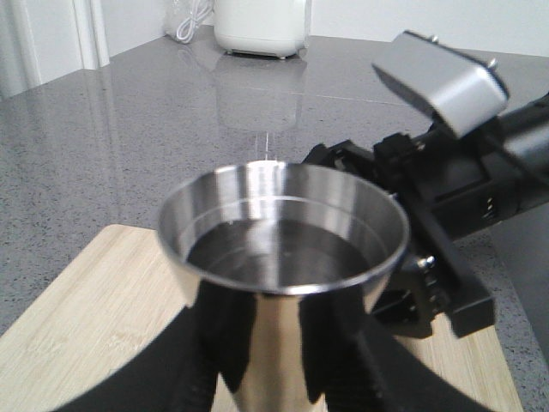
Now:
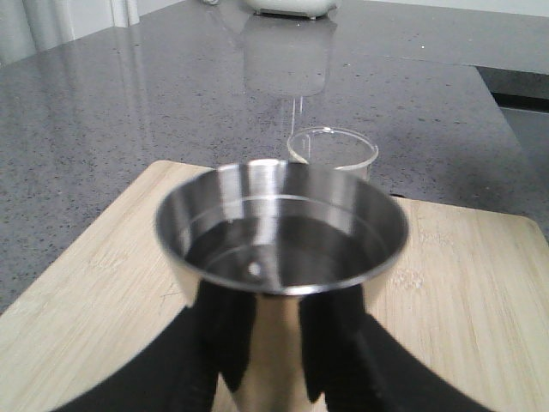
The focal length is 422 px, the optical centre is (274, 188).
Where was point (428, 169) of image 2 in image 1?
hidden
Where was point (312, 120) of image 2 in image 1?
hidden
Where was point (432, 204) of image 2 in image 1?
hidden
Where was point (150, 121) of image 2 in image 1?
[110, 175]
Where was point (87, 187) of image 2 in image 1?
[37, 254]
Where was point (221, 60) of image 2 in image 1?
[188, 105]
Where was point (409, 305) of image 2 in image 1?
hidden
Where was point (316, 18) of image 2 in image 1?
[286, 58]
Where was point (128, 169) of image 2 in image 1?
[81, 231]
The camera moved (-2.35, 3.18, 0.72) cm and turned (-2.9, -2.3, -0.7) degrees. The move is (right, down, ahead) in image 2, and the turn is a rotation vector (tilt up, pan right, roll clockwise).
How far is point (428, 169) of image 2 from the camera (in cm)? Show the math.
Same point in image 1: hidden, so can't triangulate
Estimated depth ~ 38.3 cm
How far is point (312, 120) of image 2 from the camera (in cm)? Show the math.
Same point in image 1: hidden, so can't triangulate
Estimated depth ~ 46.4 cm
